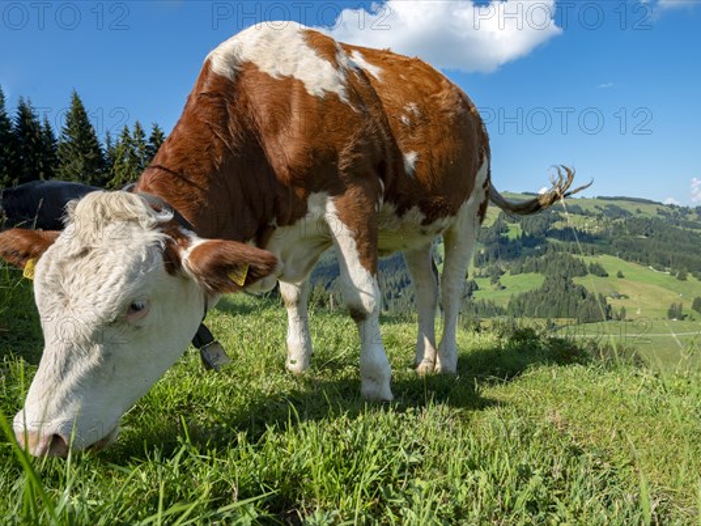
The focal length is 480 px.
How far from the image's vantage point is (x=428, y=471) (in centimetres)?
227

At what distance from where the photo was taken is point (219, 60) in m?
3.43

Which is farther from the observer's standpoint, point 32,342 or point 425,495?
point 32,342

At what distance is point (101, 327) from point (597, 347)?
5.80 meters

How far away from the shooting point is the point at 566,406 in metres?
3.51

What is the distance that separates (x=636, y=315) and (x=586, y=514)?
1.99 metres

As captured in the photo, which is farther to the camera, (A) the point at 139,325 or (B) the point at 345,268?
(B) the point at 345,268

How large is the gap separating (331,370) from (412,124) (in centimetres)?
230

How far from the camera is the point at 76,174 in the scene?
154 feet

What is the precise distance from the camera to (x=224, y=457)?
2.36 meters

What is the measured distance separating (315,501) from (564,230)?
2209 mm

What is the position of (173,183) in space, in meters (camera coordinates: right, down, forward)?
(-1.07, -0.48, 2.89)

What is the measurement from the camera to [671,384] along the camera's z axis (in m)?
3.85

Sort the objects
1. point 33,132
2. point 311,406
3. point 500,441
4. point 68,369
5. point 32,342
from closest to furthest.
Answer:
point 68,369, point 500,441, point 311,406, point 32,342, point 33,132

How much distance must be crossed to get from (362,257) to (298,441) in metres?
1.46

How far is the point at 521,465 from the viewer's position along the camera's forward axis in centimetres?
232

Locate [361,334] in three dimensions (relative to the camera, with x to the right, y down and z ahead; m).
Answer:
(0.08, 0.54, 3.66)

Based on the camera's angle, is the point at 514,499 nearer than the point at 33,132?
Yes

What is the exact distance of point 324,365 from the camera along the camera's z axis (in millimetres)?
4562

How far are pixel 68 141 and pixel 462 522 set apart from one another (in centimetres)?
5910

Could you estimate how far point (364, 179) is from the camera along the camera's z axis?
11.6ft

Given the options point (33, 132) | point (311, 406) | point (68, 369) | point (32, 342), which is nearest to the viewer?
point (68, 369)

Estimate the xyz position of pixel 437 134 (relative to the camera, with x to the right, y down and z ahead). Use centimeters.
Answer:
(78, -116, 436)
